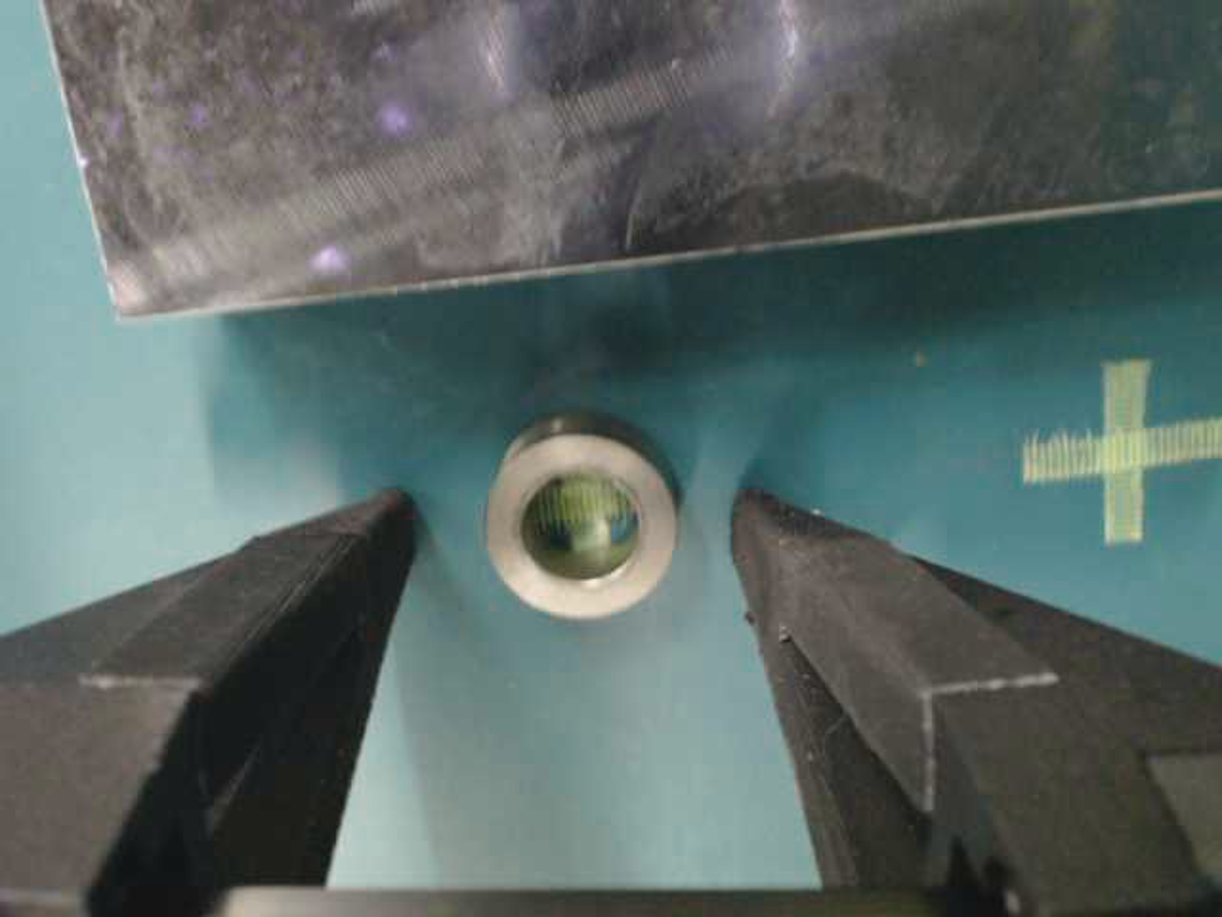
In reality, the washer is 1.0 inches wide.
The vector from the metal plate at (575,134) to the washer at (583,598) has a length of 2.4 inches.
Of the metal plate and the washer, the camera is farther from the washer.
